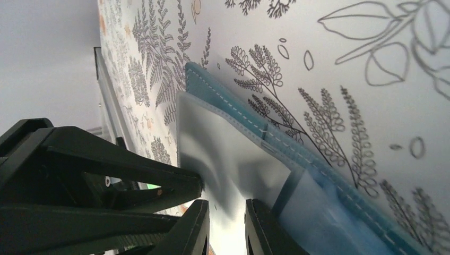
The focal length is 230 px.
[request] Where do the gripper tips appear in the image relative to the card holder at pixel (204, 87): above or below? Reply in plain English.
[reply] In the image, the gripper tips are below the card holder at pixel (204, 87).
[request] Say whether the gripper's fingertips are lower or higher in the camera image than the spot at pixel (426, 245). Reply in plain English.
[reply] In the camera image, the gripper's fingertips appear higher than the spot at pixel (426, 245).
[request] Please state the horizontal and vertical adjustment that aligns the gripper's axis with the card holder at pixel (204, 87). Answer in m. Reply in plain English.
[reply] To center the card holder at pixel (204, 87) on the tool axis, the gripper moves 0.014 m left and 0.041 m up.
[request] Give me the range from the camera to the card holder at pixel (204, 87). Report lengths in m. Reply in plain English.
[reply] The card holder at pixel (204, 87) has a depth from the camera of 0.115 m.
